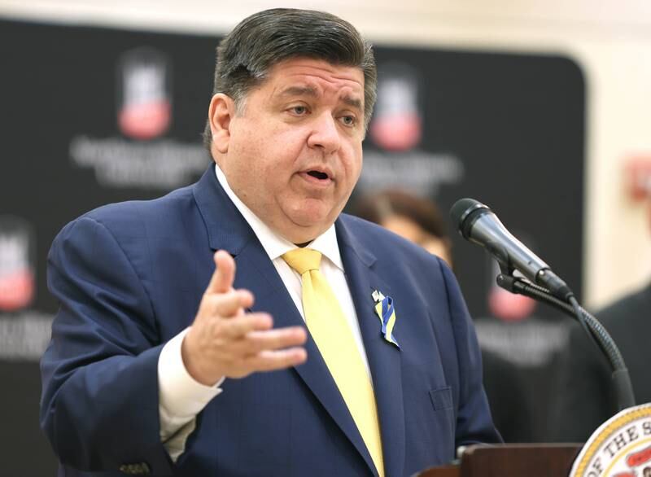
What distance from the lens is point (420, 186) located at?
436 inches

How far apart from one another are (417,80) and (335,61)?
247 inches

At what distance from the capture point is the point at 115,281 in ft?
14.7

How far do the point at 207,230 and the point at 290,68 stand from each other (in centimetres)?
40

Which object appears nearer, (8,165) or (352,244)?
(352,244)

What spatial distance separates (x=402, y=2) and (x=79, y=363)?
8.27m

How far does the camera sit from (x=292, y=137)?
484cm

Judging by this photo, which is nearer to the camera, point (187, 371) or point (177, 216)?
point (187, 371)

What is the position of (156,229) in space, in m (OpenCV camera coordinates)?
(-0.36, -0.02, 4.78)

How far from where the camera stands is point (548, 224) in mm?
11734

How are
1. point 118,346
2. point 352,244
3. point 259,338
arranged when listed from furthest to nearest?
1. point 352,244
2. point 118,346
3. point 259,338

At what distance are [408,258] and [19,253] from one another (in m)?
4.58

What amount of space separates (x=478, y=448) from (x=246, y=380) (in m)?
0.77

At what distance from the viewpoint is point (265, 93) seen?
4.90 m

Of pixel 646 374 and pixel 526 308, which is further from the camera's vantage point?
pixel 526 308

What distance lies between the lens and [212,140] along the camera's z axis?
5242 millimetres

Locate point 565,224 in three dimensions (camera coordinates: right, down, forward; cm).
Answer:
(127, -8, 1187)

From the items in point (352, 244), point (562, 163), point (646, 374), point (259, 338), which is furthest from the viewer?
point (562, 163)

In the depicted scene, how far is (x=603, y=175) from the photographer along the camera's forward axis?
13.0 m

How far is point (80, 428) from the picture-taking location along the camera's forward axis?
4098mm

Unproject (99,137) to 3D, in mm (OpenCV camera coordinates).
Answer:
(-1017, -456, 10109)

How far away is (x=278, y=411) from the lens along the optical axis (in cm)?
446

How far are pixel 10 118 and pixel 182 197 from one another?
194 inches
